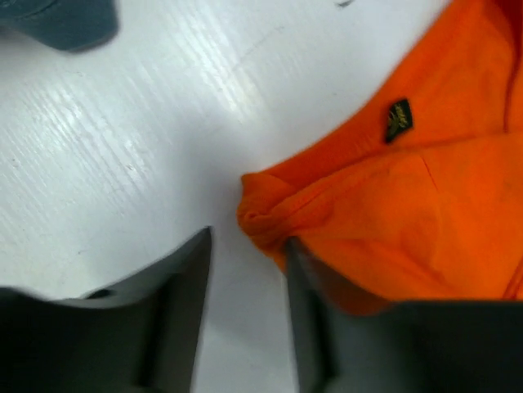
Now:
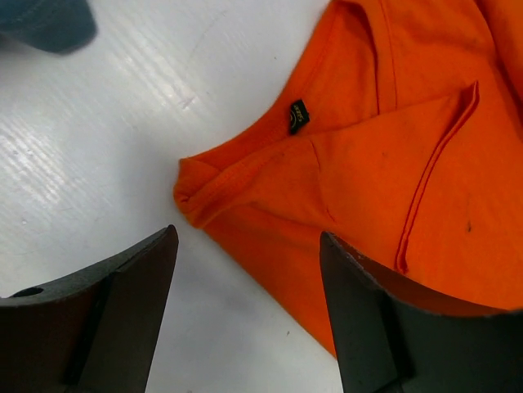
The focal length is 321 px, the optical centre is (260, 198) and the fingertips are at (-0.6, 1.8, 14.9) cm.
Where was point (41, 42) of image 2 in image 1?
[43, 37]
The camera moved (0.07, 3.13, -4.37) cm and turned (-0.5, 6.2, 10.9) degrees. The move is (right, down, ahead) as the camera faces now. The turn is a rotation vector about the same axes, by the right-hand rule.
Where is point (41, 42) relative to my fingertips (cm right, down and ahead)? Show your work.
Match in image 1: (43, 37)
Lens distortion: small
Without the rotation = (43, 37) rotated by (0.5, -6.2, -10.9) degrees = (-43, 70)
Disparity in x = -43 - 41 = -84 px
Pixels from centre = -43 - 260 = -303 px
Depth = (focal length * move right - pixels from centre * move ahead) / disparity = (321 * 0.07 - (-303) * (-4.37)) / (-84) = (22.47 - 1324.11) / (-84) = -1301.64 / (-84) = 15.5 cm
Right of the camera = (x - centre x) * depth / focal length = (41 - 260) * 15.5 / 321 = -10.6 cm
Down from the camera = (y - centre y) * depth / focal length = (42 - 198) * 15.5 / 321 = -7.5 cm
From the fingertips = (right, down, depth) - fingertips = (-10.6, -7.5, 15.5) - (-0.6, 1.8, 14.9) = (-10.0, -9.3, 0.6) cm
Between the fingers? no
